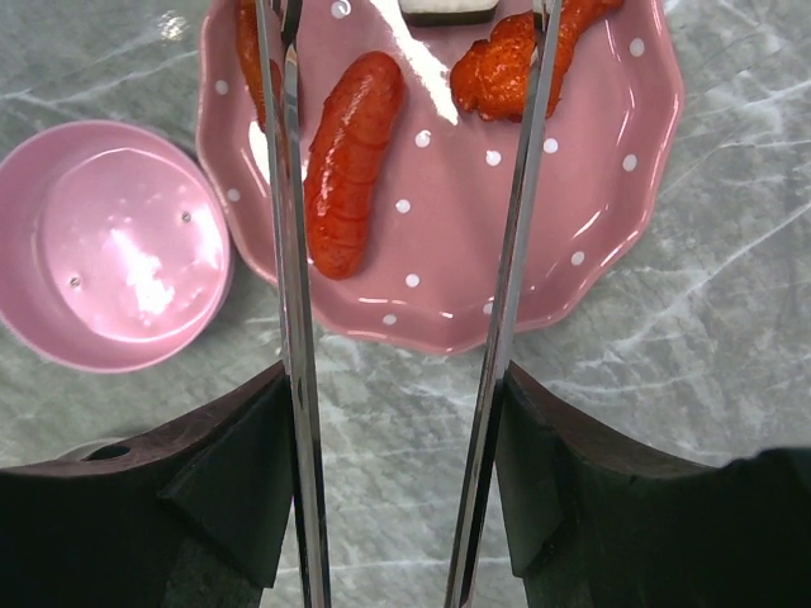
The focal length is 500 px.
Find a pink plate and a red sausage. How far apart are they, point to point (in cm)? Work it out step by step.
Pink plate: pixel (117, 250), depth ≈ 24.2 cm
Red sausage: pixel (361, 108), depth ≈ 19.2 cm
Gap across the image ≈ 13.5 cm
Depth gap = 24.2 - 19.2 = 5.0 cm
Straight-line distance = sqrt(gap across the image^2 + depth gap^2) = sqrt(13.5^2 + 5.0^2) = 14.4 cm
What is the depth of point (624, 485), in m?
0.050
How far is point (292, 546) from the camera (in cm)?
29.5
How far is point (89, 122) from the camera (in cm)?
21.4
